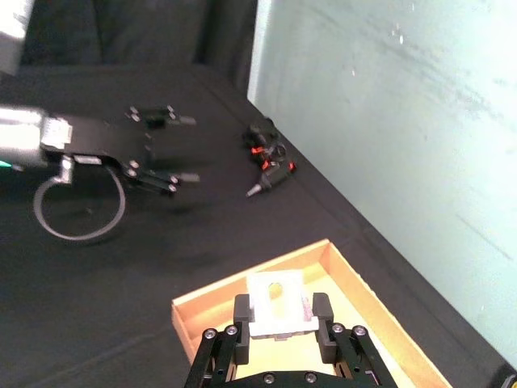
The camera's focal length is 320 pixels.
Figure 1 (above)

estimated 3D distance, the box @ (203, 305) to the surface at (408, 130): 58.8 cm
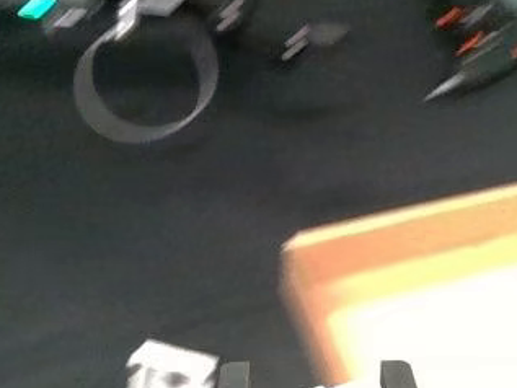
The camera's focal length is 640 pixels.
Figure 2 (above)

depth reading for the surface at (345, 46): 53.8 cm
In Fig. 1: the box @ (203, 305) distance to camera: 32.5 cm
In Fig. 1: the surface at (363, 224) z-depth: 48.6 cm
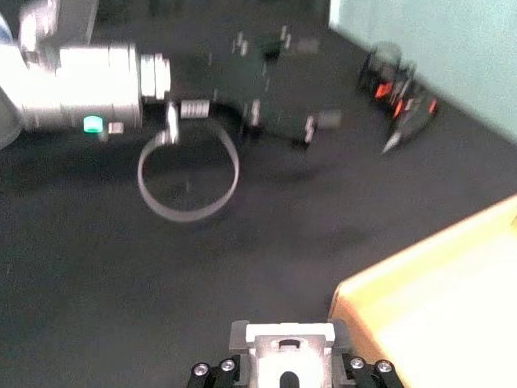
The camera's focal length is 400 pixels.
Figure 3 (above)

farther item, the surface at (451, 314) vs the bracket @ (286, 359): The surface at (451, 314)
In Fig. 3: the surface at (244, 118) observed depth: 28.7 cm
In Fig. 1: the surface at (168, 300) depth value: 33.6 cm
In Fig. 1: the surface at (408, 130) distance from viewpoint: 69.0 cm
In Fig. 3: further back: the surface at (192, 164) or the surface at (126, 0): The surface at (126, 0)
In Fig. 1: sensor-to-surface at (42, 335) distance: 28.7 cm
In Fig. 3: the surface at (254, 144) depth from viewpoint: 42.7 cm
